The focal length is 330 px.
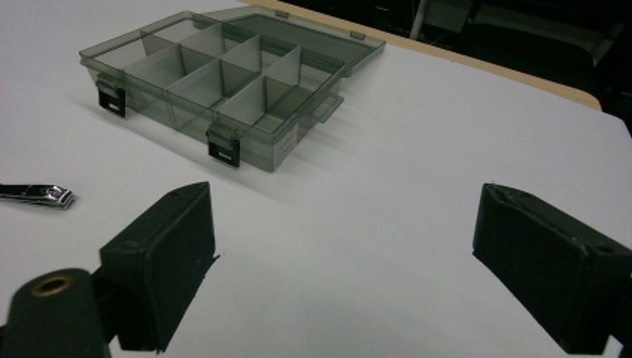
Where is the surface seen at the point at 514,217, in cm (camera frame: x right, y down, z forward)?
(5.0, 1.0, 8.0)

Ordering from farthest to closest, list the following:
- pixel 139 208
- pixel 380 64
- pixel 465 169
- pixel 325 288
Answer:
pixel 380 64, pixel 465 169, pixel 139 208, pixel 325 288

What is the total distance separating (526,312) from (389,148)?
0.513 ft

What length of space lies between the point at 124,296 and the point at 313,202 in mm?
181

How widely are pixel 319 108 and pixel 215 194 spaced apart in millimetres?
106

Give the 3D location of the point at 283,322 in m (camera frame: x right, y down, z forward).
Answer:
(-0.017, 0.080, 0.179)

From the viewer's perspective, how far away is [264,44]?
33.6cm

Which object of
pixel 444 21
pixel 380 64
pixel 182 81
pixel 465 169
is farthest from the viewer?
pixel 444 21

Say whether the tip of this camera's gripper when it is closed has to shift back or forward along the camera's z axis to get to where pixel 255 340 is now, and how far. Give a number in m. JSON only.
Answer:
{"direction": "forward", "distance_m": 0.059}

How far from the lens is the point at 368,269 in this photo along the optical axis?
0.675 feet

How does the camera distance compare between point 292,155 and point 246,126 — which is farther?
point 292,155

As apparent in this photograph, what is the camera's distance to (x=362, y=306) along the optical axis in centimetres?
18.9

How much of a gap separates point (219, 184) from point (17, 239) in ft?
0.408

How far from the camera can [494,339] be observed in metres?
0.183

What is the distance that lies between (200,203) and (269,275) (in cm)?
12.3

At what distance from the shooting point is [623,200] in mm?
273

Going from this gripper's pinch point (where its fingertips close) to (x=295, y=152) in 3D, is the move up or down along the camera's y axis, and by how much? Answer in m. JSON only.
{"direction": "up", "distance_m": 0.028}

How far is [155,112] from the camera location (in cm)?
27.5

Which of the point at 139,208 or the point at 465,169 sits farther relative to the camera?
the point at 465,169

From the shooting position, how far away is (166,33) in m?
0.337

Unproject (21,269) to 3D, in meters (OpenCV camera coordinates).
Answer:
(-0.169, 0.052, 0.185)

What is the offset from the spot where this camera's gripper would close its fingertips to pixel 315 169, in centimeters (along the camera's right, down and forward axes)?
(-0.9, -1.4, 15.1)

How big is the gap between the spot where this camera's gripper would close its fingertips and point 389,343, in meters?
0.110

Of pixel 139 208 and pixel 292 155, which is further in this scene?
pixel 292 155

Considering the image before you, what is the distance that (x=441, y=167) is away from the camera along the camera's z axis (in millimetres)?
279

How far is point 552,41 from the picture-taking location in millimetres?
1074
